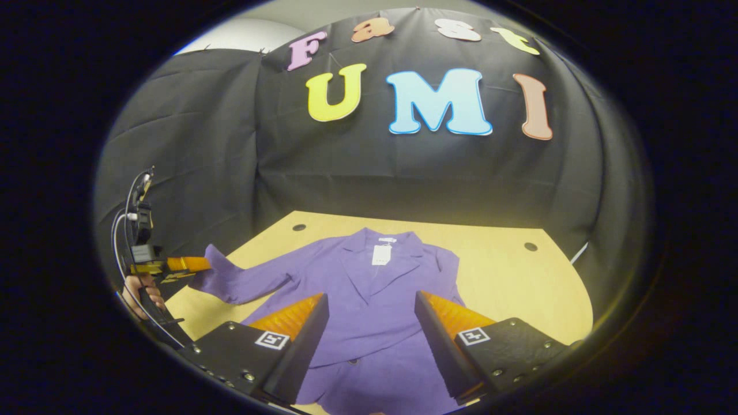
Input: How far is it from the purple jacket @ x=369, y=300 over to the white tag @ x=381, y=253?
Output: Straight line: 0.177 metres.
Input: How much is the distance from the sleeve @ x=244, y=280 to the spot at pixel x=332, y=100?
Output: approx 0.817 metres
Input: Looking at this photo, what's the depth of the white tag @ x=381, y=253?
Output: Looks like 0.495 metres.
